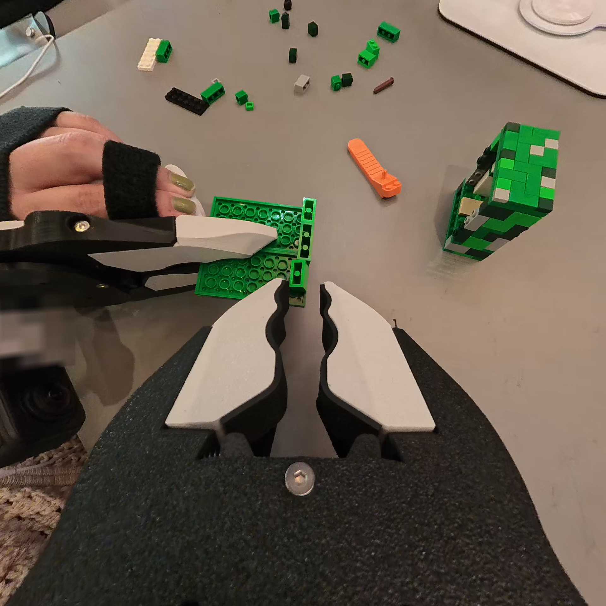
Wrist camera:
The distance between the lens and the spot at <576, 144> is 0.24 metres.
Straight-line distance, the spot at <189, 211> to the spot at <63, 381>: 0.12 metres.
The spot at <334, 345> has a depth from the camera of 0.09 metres.
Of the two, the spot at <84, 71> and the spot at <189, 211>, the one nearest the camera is the spot at <189, 211>.
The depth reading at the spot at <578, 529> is 0.16 metres.
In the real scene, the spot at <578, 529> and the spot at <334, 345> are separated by 0.21 metres, point to point.
